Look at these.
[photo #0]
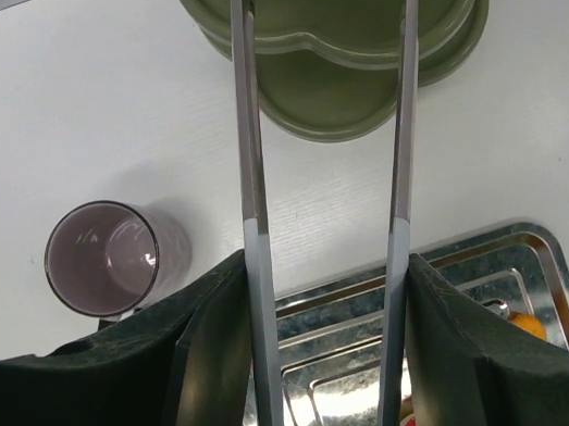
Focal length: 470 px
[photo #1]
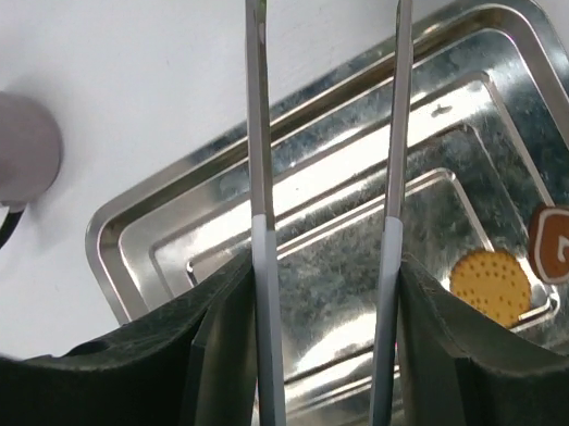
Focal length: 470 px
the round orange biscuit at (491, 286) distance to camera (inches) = 10.6
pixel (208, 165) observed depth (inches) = 13.0
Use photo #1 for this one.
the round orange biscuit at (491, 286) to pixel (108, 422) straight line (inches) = 10.1
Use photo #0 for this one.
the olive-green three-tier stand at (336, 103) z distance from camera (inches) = 17.3
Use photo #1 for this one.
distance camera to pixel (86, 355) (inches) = 2.8
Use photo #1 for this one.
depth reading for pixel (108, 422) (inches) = 2.3
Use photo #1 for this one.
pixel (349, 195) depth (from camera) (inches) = 12.0
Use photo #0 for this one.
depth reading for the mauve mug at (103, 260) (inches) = 17.9
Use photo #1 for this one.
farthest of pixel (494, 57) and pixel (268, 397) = pixel (494, 57)
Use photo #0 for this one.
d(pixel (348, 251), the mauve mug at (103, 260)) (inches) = 8.8
